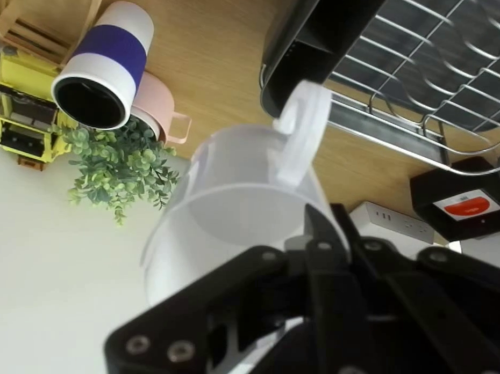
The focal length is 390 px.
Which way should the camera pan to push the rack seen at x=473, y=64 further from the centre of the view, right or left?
left
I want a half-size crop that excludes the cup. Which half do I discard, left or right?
left
